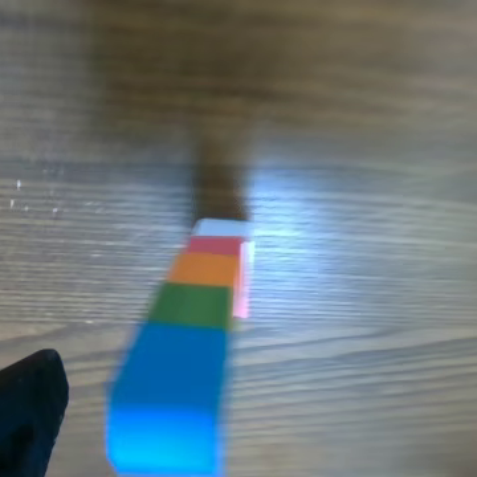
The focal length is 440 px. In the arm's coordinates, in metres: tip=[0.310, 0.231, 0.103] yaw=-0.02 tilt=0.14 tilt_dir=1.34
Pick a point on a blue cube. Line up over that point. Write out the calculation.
Blue cube: pixel (167, 390)
Going straight down, the gripper lands at: (271, 215)
Offset right in the image ≈ -0.025 m
Offset up in the image ≈ -0.005 m
Image right, in the arm's axes = (cos(yaw), sin(yaw)) = (cos(-0.02), sin(-0.02)) = (1.000, -0.020)
Image up, in the arm's axes = (-sin(yaw), cos(yaw)) = (0.020, 1.000)
Move = offset right × image right + offset up × image up = -0.025 × (1.000, -0.020) + (-0.005) × (0.020, 1.000) = (-0.025, -0.005) m
Target = tip + move = (0.310, 0.231) + (-0.025, -0.005) = (0.285, 0.226) m
Distance to move = √((-0.025)² + (-0.005)²) = 0.025 m
Lined up already (within 0.02 m)? 0.025 ≥ 0.02, so no
